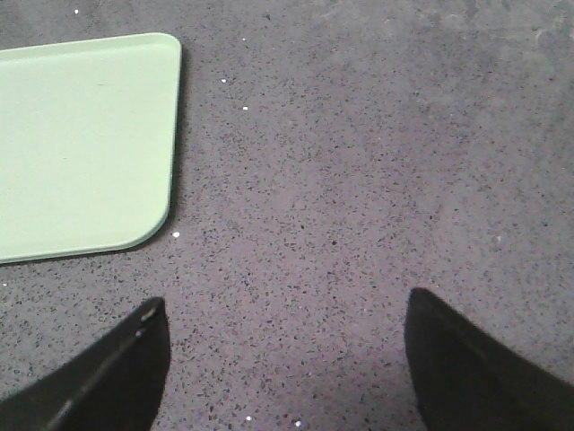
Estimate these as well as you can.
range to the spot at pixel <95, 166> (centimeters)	37.8
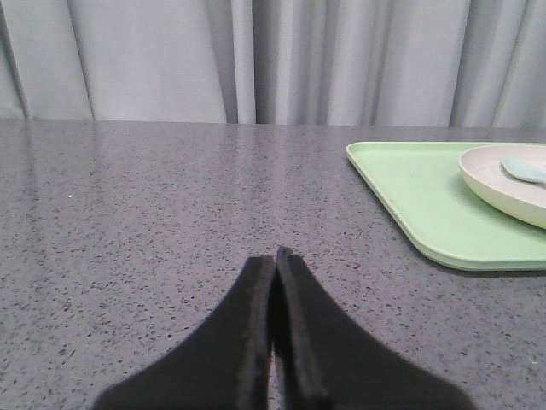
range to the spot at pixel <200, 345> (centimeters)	7.3
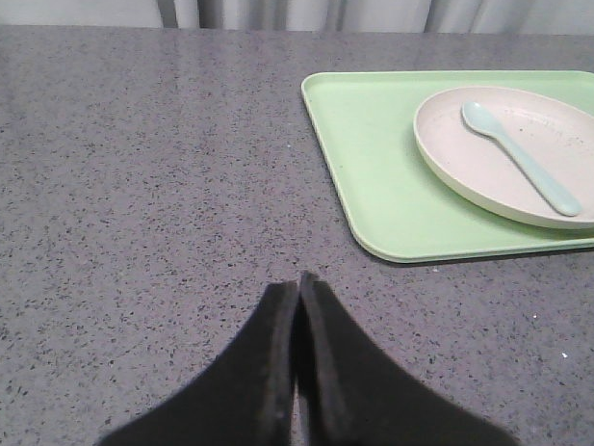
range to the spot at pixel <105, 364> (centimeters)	26.8
